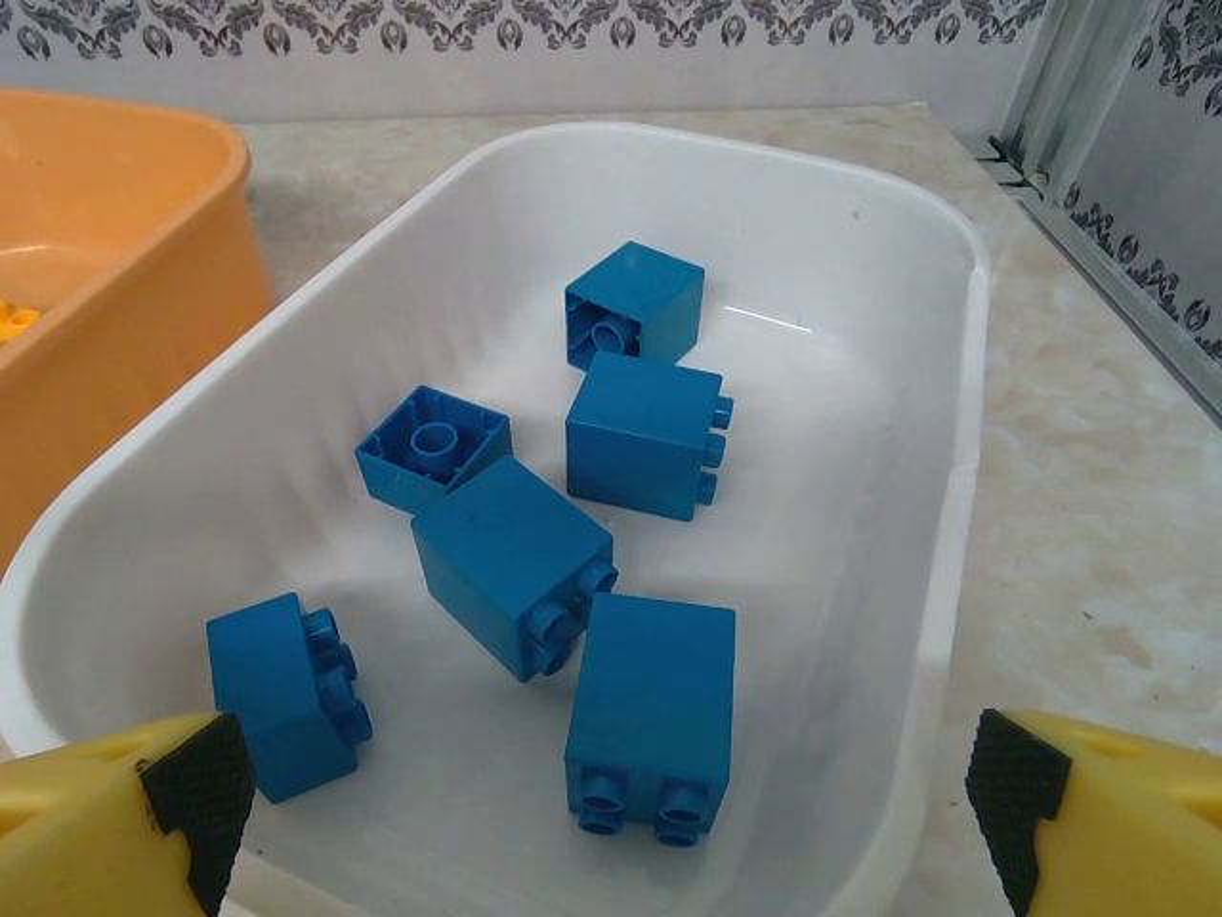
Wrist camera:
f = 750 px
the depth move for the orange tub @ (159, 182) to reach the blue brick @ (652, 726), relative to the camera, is closer
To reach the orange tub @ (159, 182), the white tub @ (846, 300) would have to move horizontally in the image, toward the left.
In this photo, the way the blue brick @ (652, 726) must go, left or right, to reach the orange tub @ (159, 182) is left.
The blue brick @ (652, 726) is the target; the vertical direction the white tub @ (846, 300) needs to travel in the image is down.
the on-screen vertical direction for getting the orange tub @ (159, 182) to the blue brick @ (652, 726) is down
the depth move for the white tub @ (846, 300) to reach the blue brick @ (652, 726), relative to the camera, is closer
